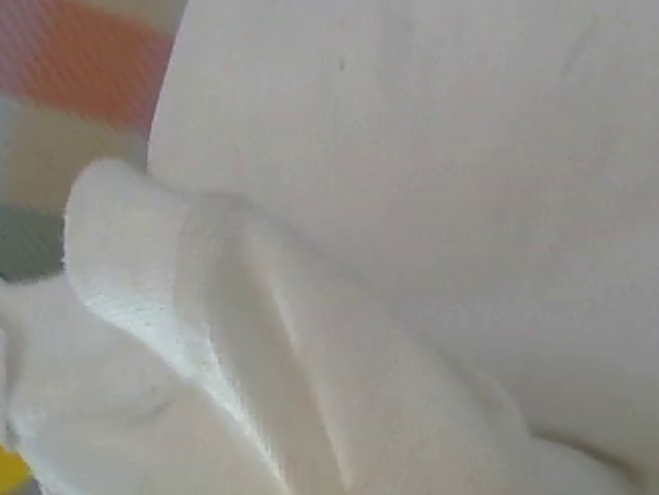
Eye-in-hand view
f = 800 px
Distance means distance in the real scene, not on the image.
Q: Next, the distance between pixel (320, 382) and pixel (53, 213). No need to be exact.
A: 26 inches
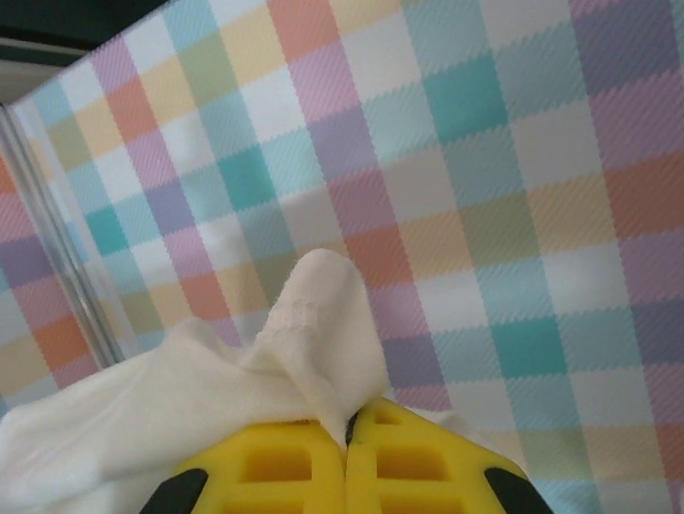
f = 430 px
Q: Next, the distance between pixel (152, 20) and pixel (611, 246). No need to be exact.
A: 29 inches
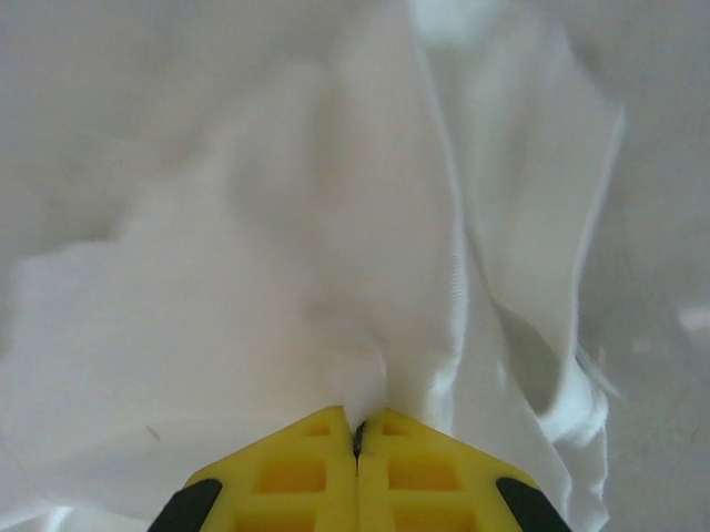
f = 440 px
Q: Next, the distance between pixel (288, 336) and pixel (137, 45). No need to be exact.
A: 5 inches
